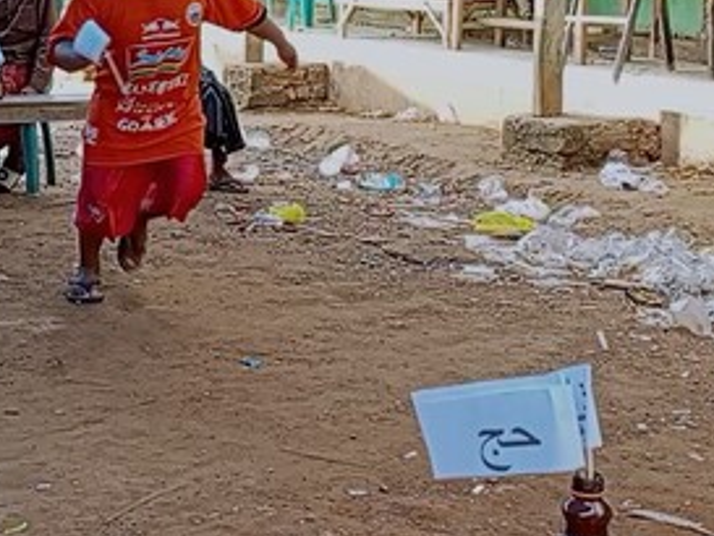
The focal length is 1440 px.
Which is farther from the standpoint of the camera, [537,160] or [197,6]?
[537,160]

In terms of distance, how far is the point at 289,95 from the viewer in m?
11.3

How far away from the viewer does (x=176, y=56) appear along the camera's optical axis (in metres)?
5.23

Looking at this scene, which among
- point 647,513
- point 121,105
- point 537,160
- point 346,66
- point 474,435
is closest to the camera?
point 474,435

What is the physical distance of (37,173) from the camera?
7.93m

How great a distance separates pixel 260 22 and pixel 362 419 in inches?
75.7

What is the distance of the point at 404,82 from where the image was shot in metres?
10.5

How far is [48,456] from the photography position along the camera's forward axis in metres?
3.89

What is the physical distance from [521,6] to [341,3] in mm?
1605

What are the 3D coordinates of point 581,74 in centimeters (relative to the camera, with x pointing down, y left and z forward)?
(-127, -146, 960)

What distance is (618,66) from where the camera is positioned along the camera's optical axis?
355 inches

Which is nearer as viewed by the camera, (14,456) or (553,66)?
(14,456)

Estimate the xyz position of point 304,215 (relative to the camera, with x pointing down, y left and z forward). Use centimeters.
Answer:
(-26, 27, 724)

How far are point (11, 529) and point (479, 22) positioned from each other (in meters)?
8.22

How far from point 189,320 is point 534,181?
10.2 feet

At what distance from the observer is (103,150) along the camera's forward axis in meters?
5.21

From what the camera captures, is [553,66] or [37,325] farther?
[553,66]

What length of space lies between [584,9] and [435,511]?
7.77m

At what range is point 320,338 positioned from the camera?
5103 mm

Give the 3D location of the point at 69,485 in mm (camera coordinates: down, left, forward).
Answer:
(562, 743, 3686)

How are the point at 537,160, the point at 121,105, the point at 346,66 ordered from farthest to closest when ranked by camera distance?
the point at 346,66 → the point at 537,160 → the point at 121,105

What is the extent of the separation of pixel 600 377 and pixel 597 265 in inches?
60.0

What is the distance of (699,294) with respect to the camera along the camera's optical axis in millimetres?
5719
